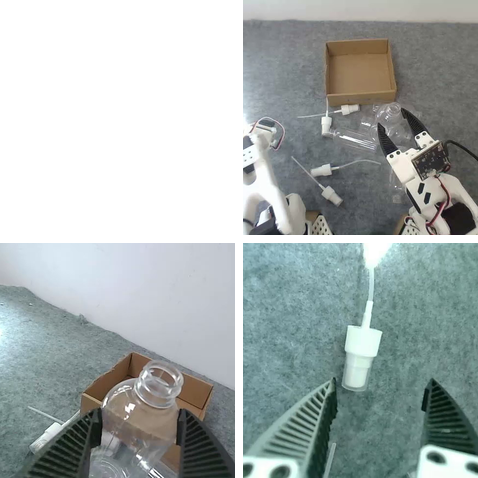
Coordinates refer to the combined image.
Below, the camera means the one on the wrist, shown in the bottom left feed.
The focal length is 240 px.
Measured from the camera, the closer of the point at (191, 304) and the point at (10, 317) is the point at (191, 304).
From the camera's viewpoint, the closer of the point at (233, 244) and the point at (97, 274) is the point at (233, 244).
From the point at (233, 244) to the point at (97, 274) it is 28.5 cm.
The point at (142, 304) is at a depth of 52.4 cm.
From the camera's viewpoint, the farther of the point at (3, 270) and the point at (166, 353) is the point at (3, 270).
